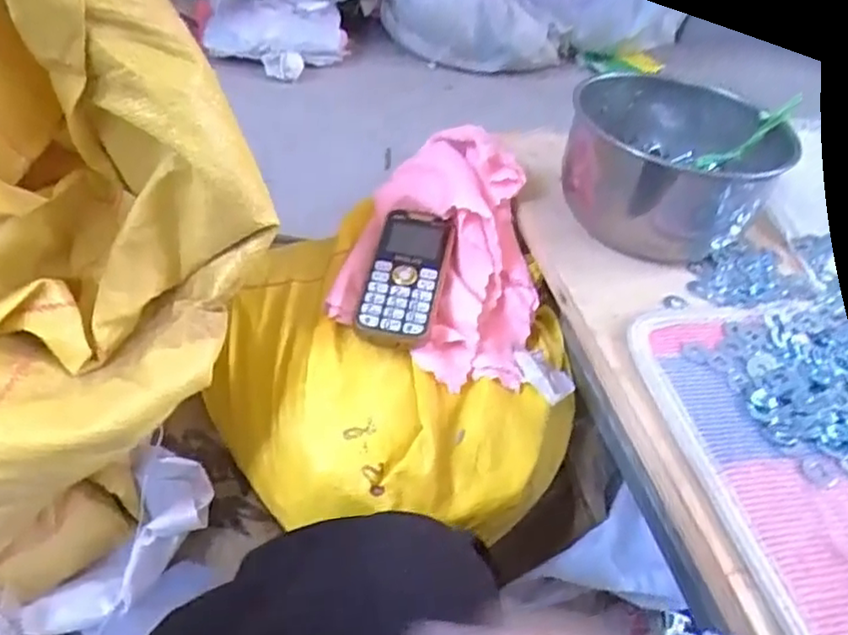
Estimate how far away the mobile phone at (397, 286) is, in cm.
53.6
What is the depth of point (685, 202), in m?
0.53
